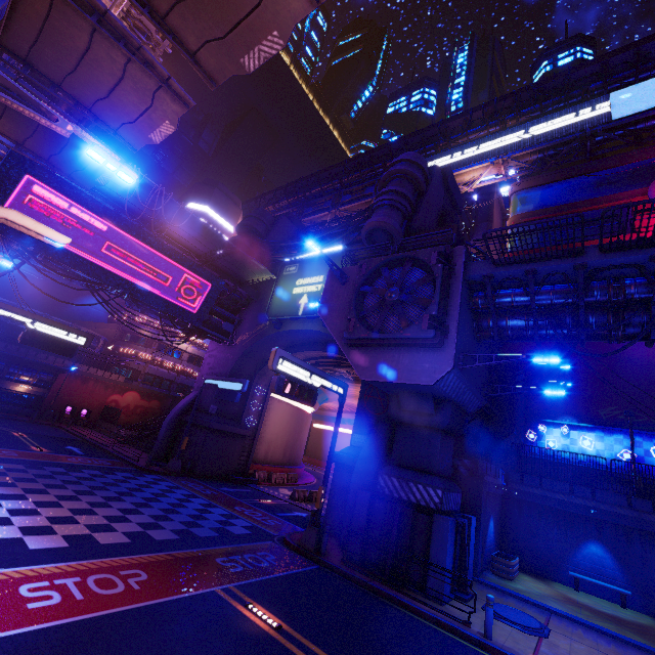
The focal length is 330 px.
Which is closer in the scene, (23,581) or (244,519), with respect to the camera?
(23,581)

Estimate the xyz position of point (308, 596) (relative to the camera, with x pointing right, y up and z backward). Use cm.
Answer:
(-58, -827, -1008)

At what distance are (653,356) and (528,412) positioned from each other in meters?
9.63

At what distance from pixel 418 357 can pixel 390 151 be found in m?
44.5

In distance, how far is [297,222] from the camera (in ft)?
123

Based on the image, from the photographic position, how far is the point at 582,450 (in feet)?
80.2

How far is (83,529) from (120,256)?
1657cm

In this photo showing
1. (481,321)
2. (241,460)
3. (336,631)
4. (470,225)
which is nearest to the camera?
(336,631)

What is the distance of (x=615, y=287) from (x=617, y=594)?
16358 millimetres

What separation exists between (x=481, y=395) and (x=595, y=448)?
1589cm

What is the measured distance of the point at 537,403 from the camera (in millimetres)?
27844

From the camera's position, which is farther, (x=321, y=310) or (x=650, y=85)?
(x=650, y=85)

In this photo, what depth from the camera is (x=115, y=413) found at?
4156 centimetres

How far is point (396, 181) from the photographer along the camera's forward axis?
22.6 metres

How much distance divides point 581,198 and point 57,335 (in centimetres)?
4556

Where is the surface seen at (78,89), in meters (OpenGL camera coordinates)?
(-7.79, 7.44, -10.23)

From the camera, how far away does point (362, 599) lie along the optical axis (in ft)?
35.3

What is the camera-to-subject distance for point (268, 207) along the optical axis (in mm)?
65312

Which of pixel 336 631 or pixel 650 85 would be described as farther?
pixel 650 85

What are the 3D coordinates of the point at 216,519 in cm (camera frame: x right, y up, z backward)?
(-529, -915, -1561)

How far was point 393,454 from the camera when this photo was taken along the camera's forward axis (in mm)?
15148

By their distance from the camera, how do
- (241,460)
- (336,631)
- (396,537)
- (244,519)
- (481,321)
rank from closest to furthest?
(336,631) → (396,537) → (481,321) → (244,519) → (241,460)

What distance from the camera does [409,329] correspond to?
12.8 meters
